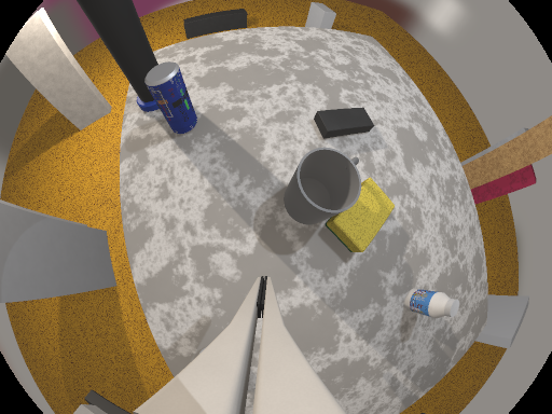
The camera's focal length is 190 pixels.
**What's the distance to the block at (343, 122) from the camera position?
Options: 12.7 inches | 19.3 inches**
12.7 inches

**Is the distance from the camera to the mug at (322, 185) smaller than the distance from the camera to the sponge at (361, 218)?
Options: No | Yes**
No

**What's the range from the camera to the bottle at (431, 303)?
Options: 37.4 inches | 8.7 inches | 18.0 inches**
8.7 inches

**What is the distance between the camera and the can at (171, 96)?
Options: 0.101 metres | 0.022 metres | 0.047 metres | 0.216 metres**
0.216 metres

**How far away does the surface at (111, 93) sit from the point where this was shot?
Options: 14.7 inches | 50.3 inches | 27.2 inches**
50.3 inches

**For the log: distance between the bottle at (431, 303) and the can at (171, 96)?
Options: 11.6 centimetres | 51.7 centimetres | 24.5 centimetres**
51.7 centimetres

